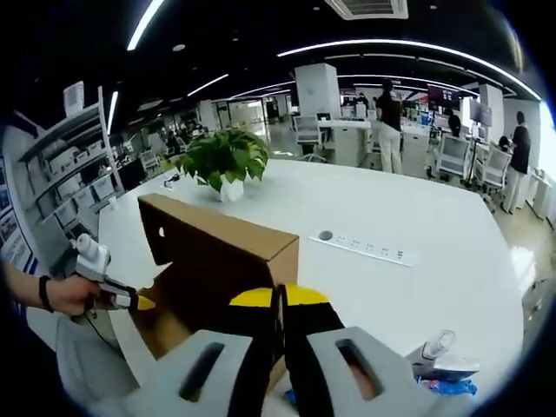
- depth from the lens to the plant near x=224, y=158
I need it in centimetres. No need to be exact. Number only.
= 62
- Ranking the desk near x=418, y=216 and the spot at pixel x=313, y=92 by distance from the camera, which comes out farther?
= spot at pixel x=313, y=92
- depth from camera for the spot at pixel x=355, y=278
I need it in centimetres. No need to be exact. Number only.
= 35
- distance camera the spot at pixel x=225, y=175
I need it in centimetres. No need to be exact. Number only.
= 62
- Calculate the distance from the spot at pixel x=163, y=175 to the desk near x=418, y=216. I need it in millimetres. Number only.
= 1815
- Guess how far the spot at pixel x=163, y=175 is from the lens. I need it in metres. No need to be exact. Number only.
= 1.43
